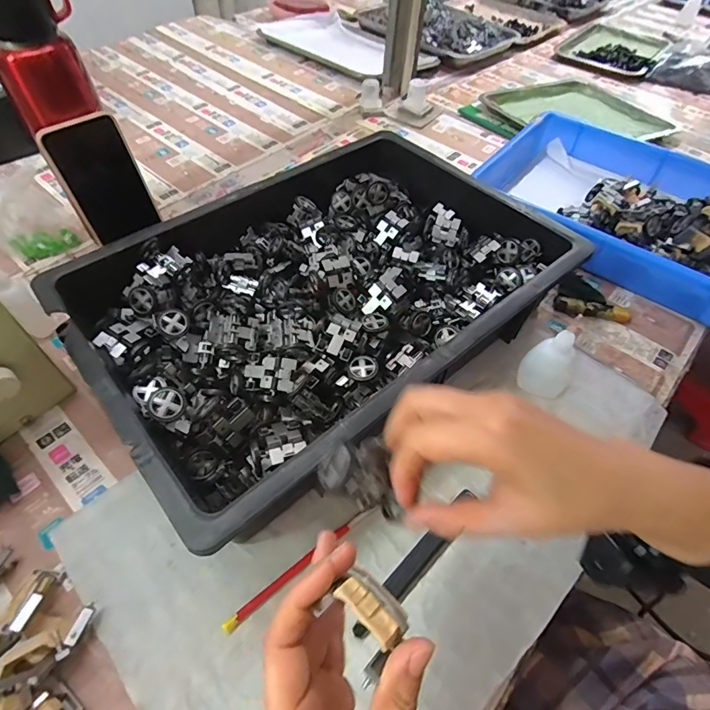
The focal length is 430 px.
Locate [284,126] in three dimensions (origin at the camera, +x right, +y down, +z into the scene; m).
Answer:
(-0.120, -0.392, 0.739)

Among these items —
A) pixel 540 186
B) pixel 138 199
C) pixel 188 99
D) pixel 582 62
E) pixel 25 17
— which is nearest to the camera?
pixel 25 17

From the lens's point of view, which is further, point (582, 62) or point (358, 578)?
point (582, 62)

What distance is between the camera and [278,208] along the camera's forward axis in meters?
0.515

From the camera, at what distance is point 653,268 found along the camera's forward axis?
0.471 m

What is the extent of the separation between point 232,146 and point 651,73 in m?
0.917

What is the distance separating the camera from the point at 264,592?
315 millimetres

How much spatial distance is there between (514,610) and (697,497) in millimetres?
168

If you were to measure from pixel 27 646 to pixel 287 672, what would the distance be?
8.26 inches

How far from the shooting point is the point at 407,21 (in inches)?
28.28

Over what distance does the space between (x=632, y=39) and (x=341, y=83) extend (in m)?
0.818

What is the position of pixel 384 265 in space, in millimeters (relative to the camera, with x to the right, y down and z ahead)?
(33, -98, 472)

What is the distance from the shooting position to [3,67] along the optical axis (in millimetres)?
397

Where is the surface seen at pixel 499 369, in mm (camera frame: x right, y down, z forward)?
(149, 15, 444)

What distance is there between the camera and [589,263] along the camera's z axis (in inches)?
20.57

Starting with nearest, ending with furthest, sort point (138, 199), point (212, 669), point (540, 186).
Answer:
point (212, 669)
point (138, 199)
point (540, 186)

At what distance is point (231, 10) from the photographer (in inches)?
72.28

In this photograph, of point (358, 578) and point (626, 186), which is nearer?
point (358, 578)

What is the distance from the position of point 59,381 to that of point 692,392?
4.370ft

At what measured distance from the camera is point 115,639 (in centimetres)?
30.0

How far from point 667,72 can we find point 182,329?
3.750ft

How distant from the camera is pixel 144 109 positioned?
75.9 centimetres

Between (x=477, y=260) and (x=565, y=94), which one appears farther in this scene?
(x=565, y=94)
